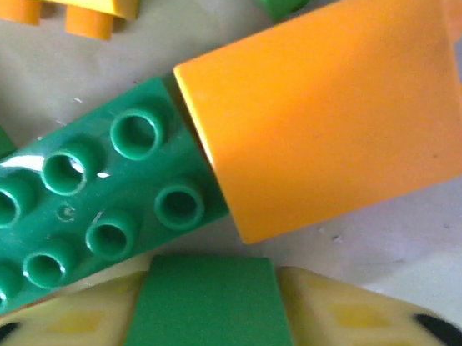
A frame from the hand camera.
Q1. Of the two sideways gaps around the green lego at 120,182, is the gap to the left border the smaller one?
A1. Yes.

Q2. Suppose a coordinate system puts the green lego at 120,182 at a higher x than the yellow-orange lego at 329,114. Toward which image side, right or left, does x increase?
A2. Left.

